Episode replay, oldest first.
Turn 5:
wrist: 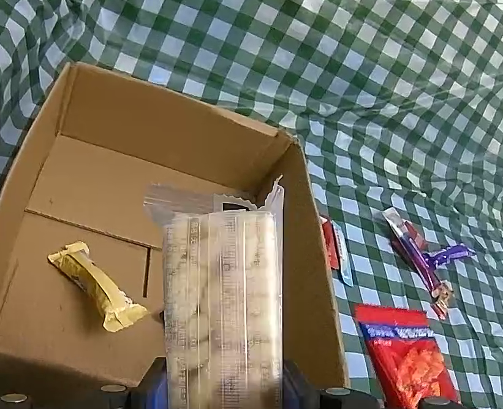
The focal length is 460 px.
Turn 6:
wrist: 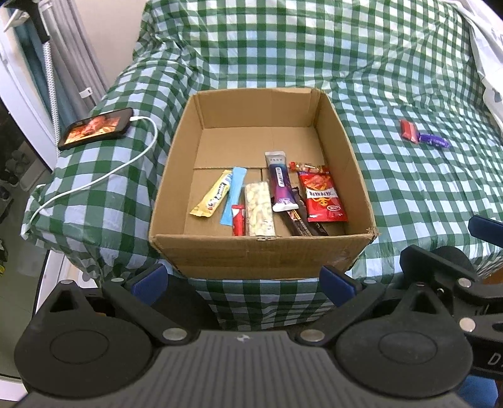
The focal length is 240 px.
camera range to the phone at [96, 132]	13.3 in
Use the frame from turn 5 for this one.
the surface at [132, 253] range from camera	17.6 in
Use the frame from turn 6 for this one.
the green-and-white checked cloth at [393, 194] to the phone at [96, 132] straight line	23.0 in
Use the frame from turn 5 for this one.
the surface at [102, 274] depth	14.2 in
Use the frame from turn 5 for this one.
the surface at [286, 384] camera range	4.9 in
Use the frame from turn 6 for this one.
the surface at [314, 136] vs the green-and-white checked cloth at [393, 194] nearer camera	the green-and-white checked cloth at [393, 194]
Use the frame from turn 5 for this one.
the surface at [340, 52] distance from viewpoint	30.9 in
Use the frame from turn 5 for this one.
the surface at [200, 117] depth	20.2 in
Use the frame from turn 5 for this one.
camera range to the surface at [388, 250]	27.5 in
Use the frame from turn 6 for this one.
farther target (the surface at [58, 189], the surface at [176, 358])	the surface at [58, 189]
